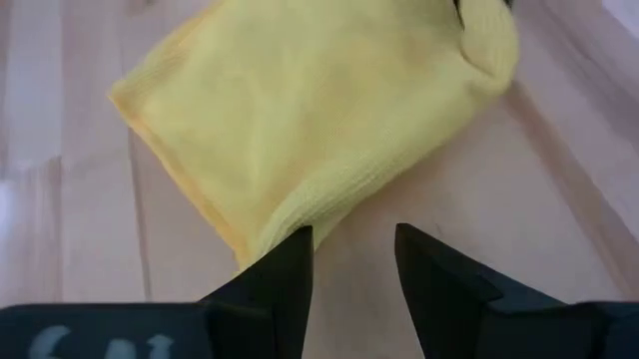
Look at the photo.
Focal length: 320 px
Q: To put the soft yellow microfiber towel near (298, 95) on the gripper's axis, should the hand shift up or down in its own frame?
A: up
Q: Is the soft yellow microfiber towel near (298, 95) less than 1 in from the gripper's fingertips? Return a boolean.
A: false
